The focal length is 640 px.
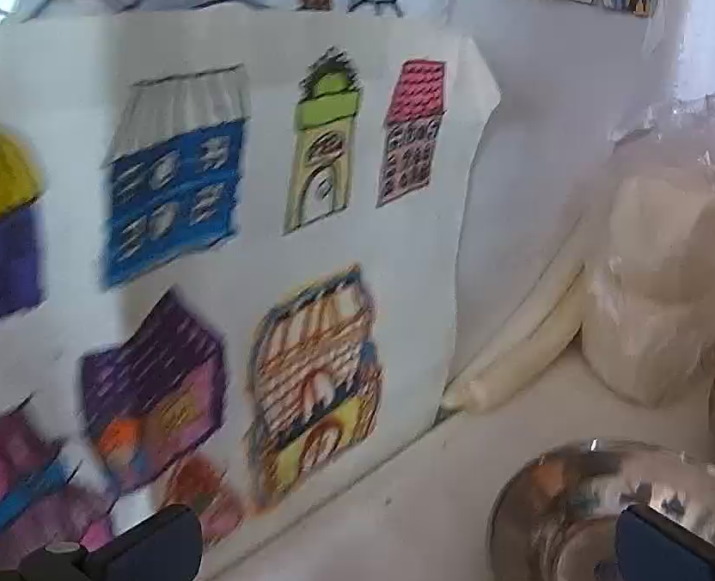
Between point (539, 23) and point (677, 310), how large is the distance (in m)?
0.187

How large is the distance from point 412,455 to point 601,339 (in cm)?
14.4

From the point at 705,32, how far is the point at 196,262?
0.513 meters

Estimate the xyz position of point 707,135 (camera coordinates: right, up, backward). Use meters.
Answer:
(0.211, 0.100, -0.345)

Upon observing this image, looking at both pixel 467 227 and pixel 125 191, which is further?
pixel 467 227

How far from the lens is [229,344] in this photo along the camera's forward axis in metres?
0.236

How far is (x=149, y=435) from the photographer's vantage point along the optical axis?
21.6cm

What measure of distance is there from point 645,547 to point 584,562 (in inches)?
7.25

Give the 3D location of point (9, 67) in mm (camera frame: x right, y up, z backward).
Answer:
(-89, 59, -141)

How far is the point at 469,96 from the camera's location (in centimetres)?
28.4

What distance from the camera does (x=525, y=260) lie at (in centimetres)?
39.0

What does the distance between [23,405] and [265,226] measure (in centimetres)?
10.4

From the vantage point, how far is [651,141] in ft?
1.264

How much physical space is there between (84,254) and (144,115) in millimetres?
44

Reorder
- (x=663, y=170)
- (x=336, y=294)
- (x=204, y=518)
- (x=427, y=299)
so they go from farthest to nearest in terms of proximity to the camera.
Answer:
(x=663, y=170), (x=427, y=299), (x=336, y=294), (x=204, y=518)

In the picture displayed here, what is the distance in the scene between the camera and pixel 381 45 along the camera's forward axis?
23.8cm

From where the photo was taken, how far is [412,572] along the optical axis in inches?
10.43

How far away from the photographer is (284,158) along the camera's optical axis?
0.738 ft

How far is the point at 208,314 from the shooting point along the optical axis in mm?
224

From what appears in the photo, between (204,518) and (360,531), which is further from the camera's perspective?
(360,531)

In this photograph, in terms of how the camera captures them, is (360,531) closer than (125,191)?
No

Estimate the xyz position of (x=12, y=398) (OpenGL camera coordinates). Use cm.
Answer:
(-10.4, -3.0, -17.2)

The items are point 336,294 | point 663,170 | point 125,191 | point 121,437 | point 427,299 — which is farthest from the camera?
point 663,170
